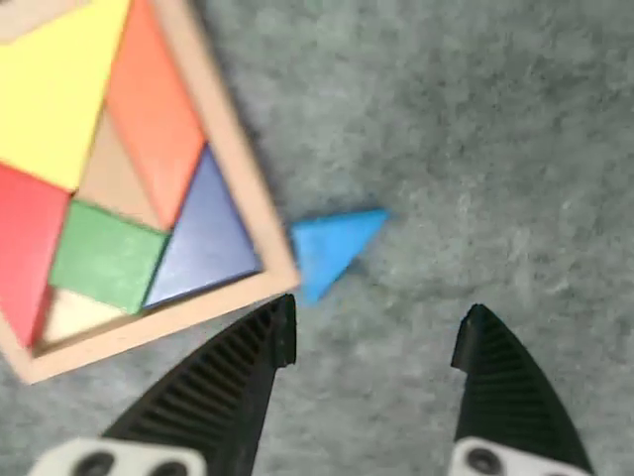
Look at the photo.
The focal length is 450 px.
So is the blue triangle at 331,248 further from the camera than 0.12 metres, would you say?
yes
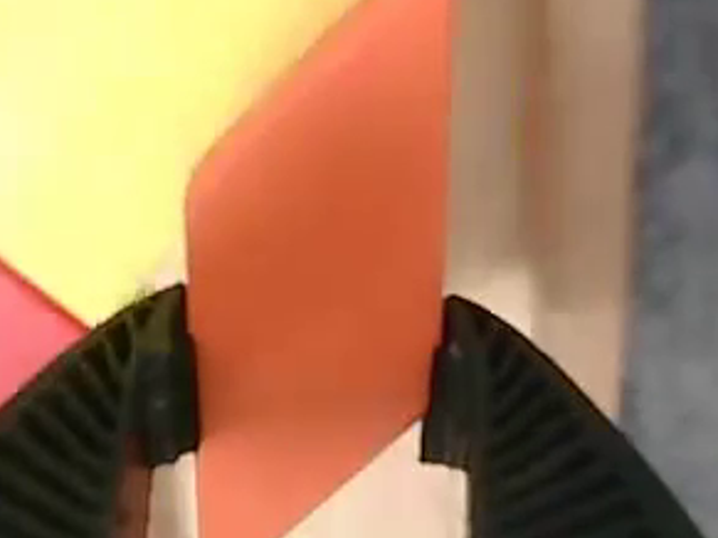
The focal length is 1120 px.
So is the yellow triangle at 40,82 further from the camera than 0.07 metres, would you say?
yes
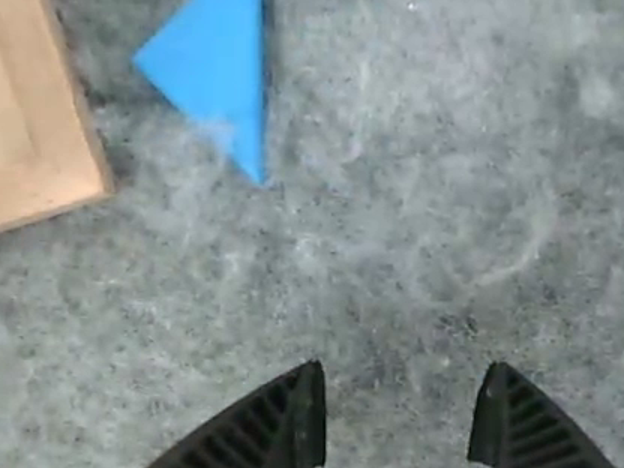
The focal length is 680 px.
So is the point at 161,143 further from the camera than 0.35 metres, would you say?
no
